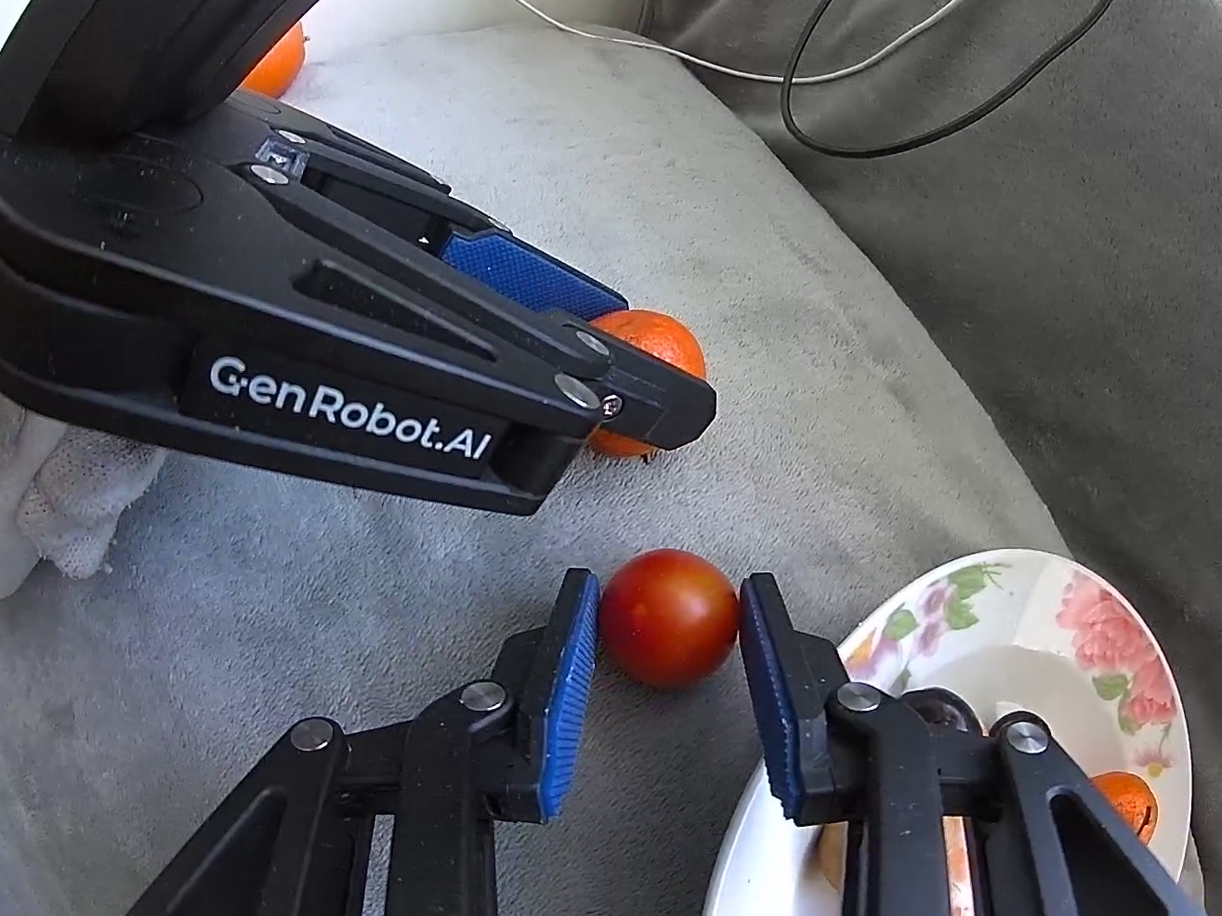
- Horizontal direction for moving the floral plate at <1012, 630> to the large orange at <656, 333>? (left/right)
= left
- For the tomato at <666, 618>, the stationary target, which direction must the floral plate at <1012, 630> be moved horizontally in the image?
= left
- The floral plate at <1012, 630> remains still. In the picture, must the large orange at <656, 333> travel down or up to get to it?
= down
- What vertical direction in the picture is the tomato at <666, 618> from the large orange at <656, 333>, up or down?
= down
